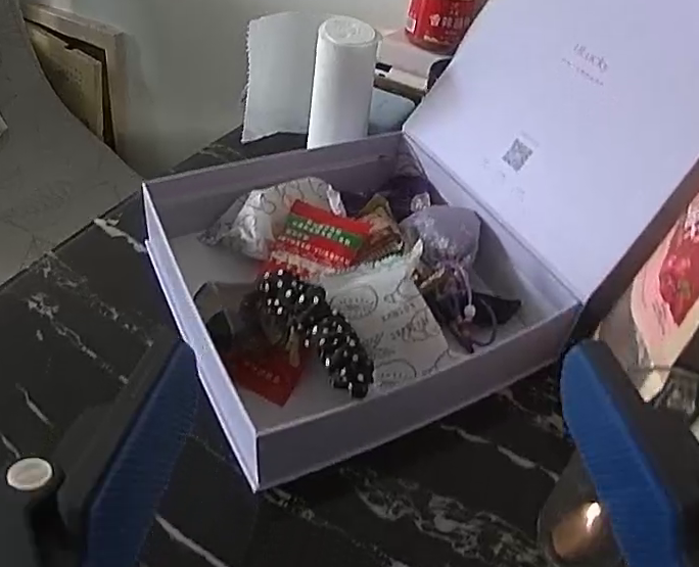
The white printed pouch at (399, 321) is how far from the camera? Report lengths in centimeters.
36.4
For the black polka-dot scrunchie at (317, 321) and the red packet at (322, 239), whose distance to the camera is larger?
red packet
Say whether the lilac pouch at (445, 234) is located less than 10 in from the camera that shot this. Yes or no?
no
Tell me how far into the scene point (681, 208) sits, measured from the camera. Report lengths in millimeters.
356
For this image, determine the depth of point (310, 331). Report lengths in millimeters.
345
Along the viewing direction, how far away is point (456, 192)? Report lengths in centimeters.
47.5
